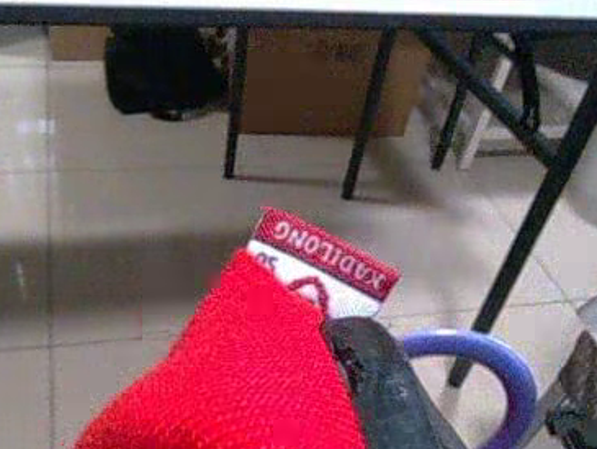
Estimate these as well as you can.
the surface at x=241, y=374 depth (inches) ... 2.5
the surface at x=401, y=438 depth (inches) ... 2.4
est. distance the surface at x=241, y=374 to the surface at x=401, y=438 (inches) ... 0.7
the surface at x=251, y=7 camera range (inches) ... 25.6
depth at the surface at x=496, y=307 (inches) ... 46.1
measured depth of the surface at x=334, y=0 (inches) ... 27.2
